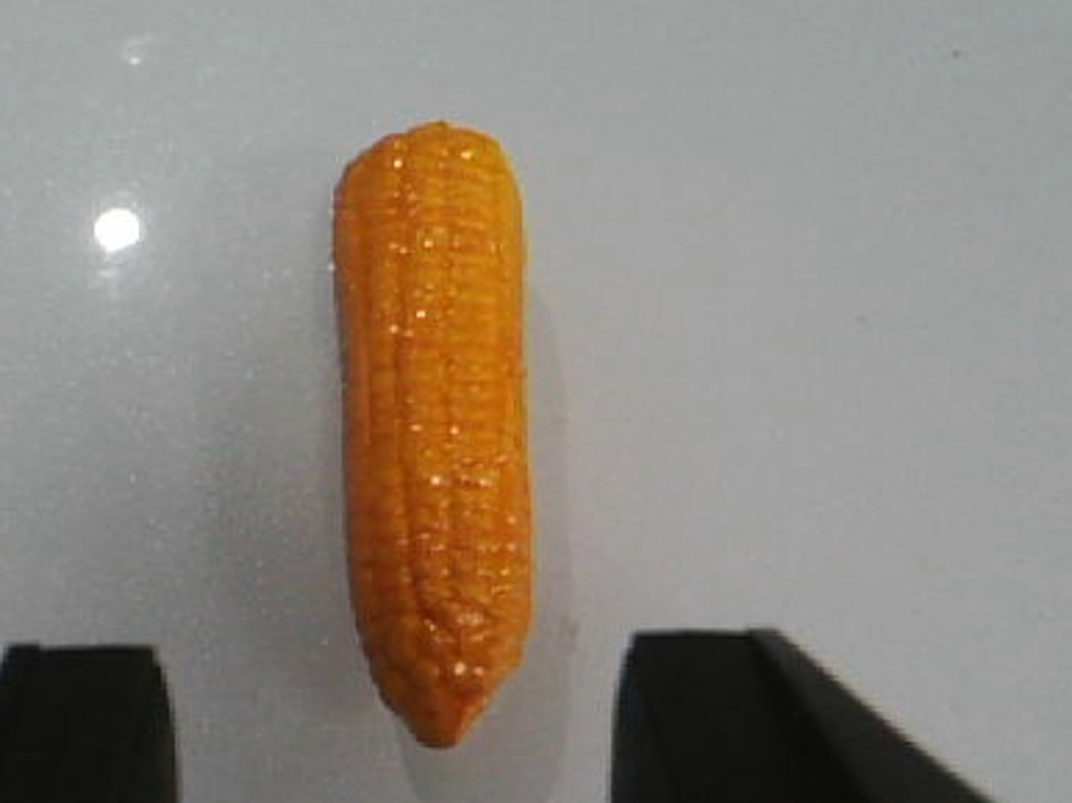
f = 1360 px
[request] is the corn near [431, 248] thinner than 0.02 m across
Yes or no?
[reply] no
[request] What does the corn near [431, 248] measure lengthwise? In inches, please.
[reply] 5.3
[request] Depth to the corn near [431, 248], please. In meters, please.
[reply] 0.293
